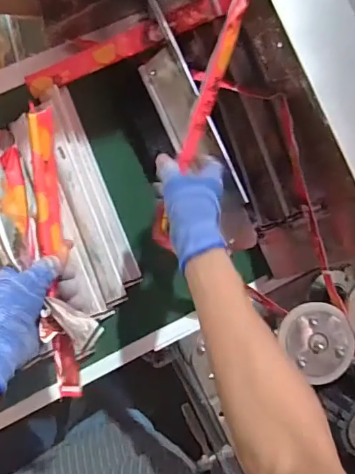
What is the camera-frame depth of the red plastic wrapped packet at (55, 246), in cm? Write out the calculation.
Opposite edges: (38, 111), (68, 397)
Physical size across the line of sight ≈ 27.7 cm
Size in the image = sqrt((68 - 38)^2 + (397 - 111)^2) = 288 px
Focal length ≈ 450 px
Depth = focal length * physical size / size in the image = 450 * 27.7 / 288 = 43.3 cm
